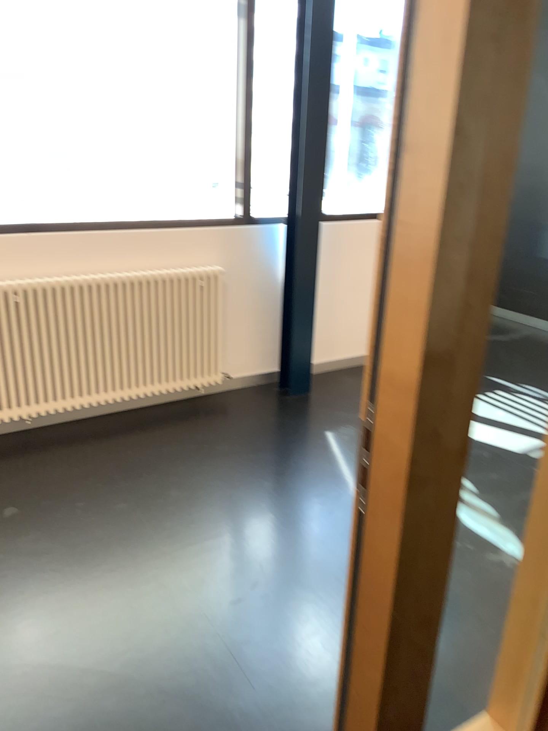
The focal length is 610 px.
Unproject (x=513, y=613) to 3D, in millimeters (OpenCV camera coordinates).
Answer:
(612, 651, 1546)

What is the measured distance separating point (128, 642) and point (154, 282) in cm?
203

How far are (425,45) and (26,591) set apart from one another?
2.14m

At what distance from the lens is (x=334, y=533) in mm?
2562

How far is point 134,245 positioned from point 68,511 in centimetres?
152

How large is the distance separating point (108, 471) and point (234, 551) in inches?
34.5

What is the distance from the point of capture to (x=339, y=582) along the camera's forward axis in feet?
7.46

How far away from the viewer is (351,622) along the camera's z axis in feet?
3.86

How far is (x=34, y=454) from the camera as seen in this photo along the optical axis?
3.11 meters

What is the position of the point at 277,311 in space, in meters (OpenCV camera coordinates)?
(0.03, -0.30, 3.95)

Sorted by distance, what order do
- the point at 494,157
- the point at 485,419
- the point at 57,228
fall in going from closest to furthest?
the point at 494,157 → the point at 485,419 → the point at 57,228

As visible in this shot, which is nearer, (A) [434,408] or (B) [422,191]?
(B) [422,191]

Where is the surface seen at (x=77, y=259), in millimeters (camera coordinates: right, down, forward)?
(-1057, -527, 3285)

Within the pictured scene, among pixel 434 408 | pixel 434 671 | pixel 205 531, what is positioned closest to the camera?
pixel 434 408

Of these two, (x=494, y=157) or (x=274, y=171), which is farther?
(x=274, y=171)

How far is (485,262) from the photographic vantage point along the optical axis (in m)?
0.90

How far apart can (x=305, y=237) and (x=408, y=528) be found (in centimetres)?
276

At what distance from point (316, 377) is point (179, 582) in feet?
7.55

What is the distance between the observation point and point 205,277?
142 inches

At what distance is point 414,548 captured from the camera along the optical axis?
1047 mm

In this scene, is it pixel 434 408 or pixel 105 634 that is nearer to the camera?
pixel 434 408

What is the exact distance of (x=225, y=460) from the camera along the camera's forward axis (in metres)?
3.11

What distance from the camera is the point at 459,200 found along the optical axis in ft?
2.80
